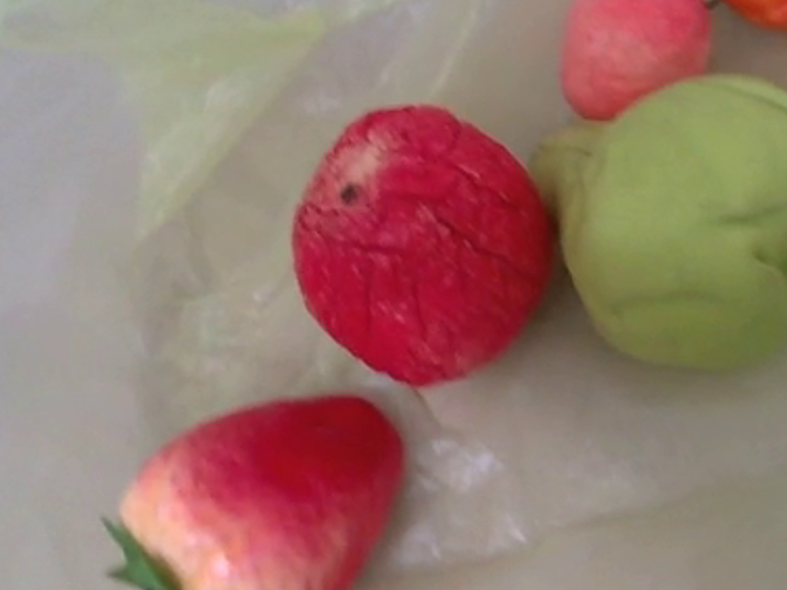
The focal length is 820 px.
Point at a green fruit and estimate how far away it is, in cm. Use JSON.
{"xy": [710, 219], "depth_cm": 16.5}
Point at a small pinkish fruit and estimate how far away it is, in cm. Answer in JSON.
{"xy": [631, 38], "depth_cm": 21.2}
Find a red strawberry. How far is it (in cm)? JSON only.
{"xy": [264, 515], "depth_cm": 18.9}
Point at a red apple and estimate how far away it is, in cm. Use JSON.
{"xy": [422, 240], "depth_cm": 18.6}
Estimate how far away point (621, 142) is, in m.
0.177
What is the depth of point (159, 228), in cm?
30.5
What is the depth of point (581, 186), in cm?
18.6
